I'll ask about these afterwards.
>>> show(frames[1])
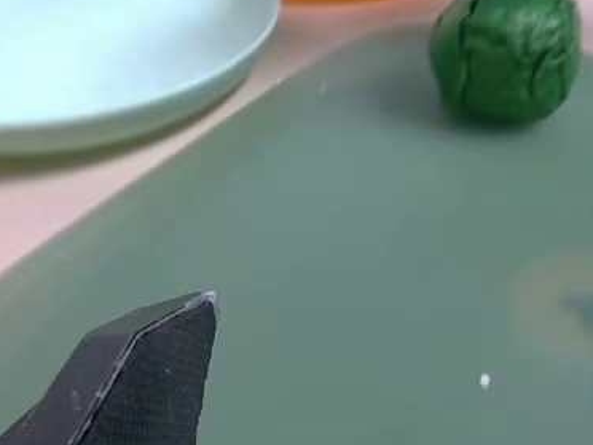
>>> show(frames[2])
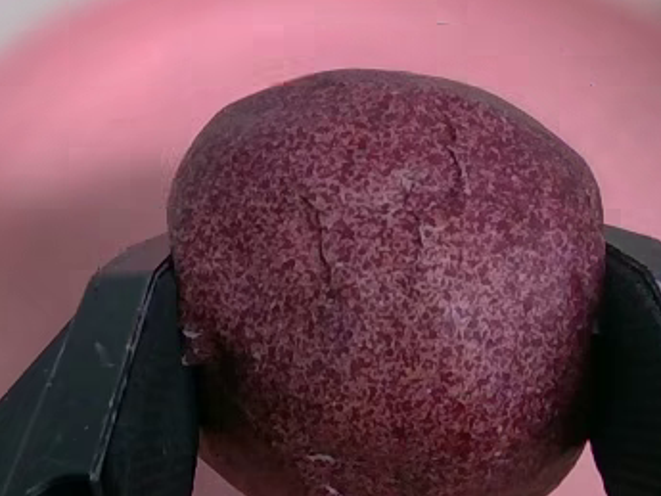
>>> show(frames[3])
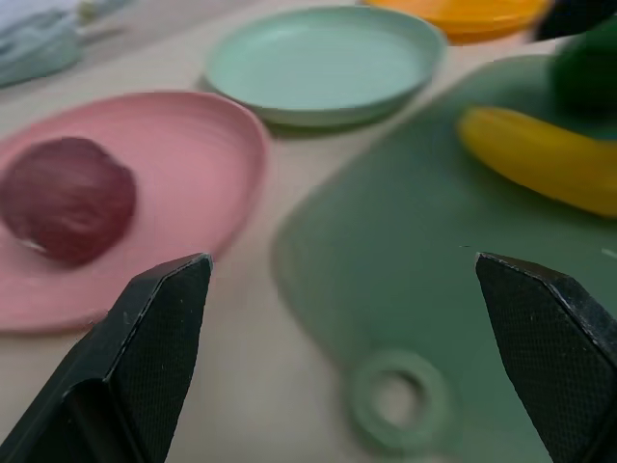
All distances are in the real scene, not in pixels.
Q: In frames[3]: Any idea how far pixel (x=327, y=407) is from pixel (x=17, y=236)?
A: 170 mm
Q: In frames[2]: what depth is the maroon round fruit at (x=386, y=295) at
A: 77 mm
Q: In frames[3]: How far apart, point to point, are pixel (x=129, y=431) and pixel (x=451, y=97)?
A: 286 mm
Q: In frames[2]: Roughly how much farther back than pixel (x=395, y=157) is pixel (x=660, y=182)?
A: 84 mm
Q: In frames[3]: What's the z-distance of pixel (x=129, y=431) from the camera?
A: 60 mm
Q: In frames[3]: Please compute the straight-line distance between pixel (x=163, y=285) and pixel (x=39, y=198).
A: 147 mm
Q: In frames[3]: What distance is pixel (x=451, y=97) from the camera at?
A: 277 mm
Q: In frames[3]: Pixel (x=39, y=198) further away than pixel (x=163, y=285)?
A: Yes
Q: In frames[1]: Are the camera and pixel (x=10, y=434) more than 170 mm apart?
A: No
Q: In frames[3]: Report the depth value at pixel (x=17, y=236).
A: 186 mm
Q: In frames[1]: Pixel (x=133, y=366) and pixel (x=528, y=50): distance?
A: 197 mm
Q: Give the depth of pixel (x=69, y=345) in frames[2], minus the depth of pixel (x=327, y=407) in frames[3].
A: -69 mm
